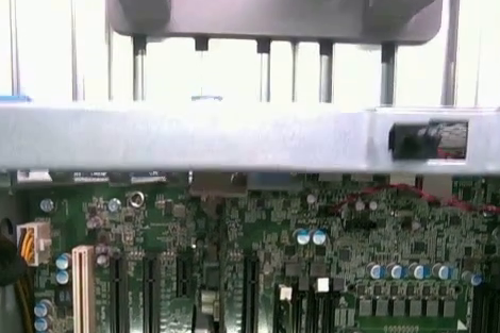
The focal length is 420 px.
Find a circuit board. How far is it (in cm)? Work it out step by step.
Location: (345, 278)
Endpoints: (36, 292), (471, 303)
Apparent span = √((471 − 36)² + (303 − 292)²) = 435 px
Actual span ≈ 27.3 cm
Distance from the camera = focal length × actual span ÷ apparent span = 420 × 27.3 ÷ 435 = 26.4 cm
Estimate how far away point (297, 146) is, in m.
0.104
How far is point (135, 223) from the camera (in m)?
0.258
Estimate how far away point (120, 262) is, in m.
0.256
